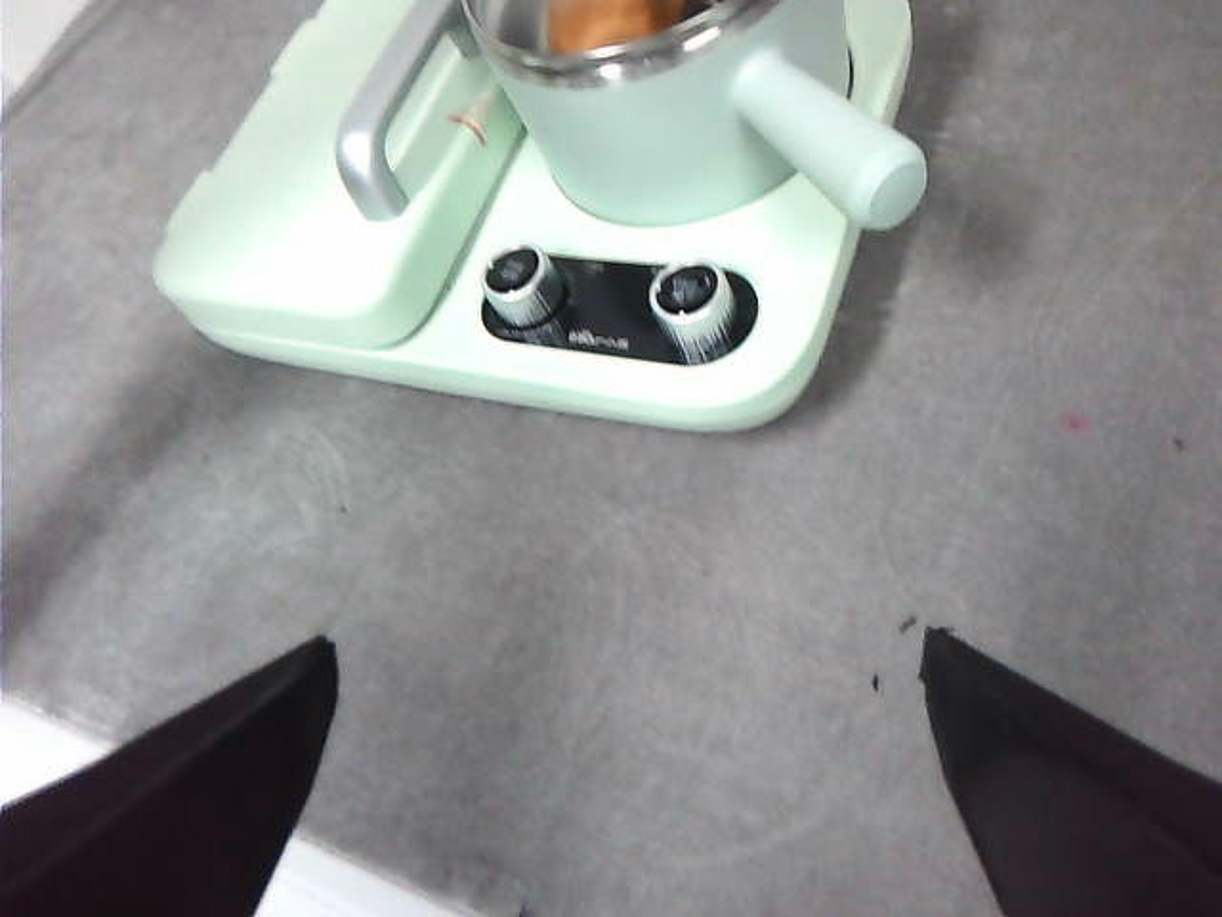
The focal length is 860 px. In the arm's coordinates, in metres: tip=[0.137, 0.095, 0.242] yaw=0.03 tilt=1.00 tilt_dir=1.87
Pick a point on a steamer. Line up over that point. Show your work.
Steamer: at (669, 134)
Going straight down, the gripper lands at: (868, 872)
Error right in the image ≈ -0.023 m
Error up in the image ≈ 0.256 m
Image right, in the arm's axes = (cos(yaw), sin(yaw)) = (cos(0.03), sin(0.03)) = (1.000, 0.030)
Image up, in the arm's axes = (-sin(yaw), cos(yaw)) = (-0.030, 1.000)
Move = error right · image right + error up · image up = -0.023 · (1.000, 0.030) + 0.256 · (-0.030, 1.000) = (-0.031, 0.255) m
Target = tip + move = (0.137, 0.095) + (-0.031, 0.255) = (0.106, 0.350) m
Length of the move = √((-0.031)² + 0.255²) = 0.257 m
Lined up to begin with (within 0.02 m)? 0.257 ≥ 0.02, so no
